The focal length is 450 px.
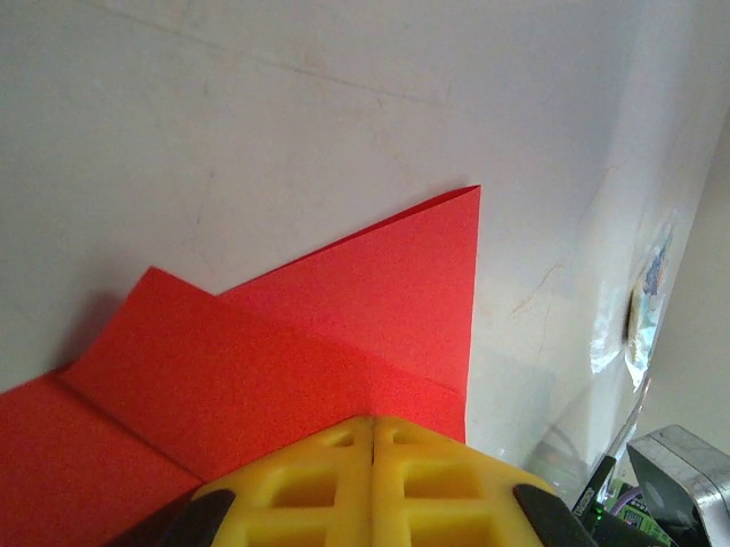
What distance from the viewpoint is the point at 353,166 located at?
0.07 meters

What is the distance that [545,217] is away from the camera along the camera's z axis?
0.14 meters

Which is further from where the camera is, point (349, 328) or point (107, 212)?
point (349, 328)

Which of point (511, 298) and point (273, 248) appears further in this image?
point (511, 298)

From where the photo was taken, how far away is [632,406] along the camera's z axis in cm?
53.0

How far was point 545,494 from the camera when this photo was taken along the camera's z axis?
0.06 meters

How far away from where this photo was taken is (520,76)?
0.11m

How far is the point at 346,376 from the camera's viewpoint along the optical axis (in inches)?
3.31

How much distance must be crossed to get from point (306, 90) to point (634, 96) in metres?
0.18

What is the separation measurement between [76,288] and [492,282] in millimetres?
103

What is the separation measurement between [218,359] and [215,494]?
20mm

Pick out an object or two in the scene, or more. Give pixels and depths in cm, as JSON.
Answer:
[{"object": "paper plane", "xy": [298, 331], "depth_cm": 7.2}]

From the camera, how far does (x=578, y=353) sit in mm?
234

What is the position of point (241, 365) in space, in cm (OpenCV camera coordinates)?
(-1.8, 1.3, 6.5)

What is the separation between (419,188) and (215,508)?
64 mm

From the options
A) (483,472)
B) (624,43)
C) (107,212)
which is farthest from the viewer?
(624,43)

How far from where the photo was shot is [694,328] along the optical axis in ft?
1.90

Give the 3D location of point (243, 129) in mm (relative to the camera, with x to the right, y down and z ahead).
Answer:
(-15, -18, 57)
